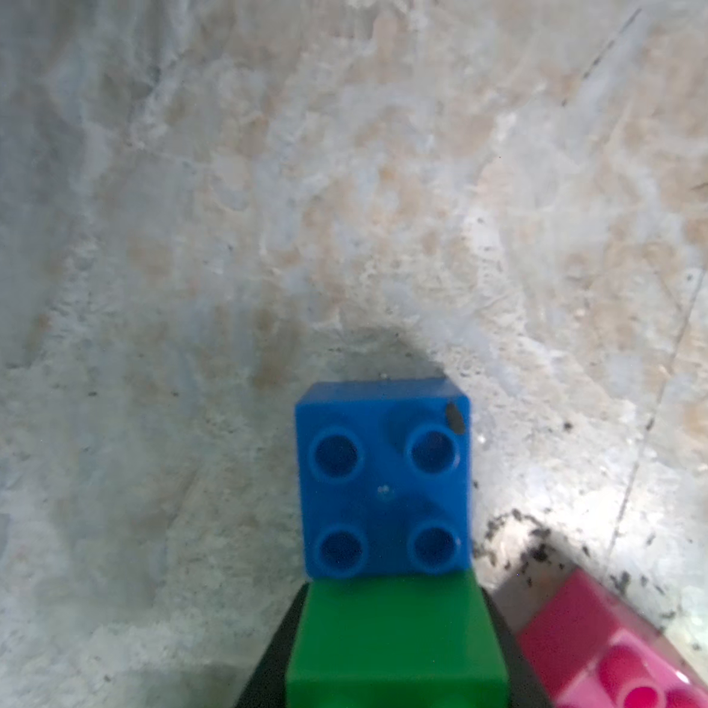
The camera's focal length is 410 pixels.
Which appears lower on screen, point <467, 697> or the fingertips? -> Point <467, 697>.
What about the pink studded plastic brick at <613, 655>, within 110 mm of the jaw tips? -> Yep.
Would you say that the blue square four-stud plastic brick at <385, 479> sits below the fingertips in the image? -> Nope.
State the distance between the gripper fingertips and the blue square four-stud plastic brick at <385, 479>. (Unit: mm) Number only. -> 36
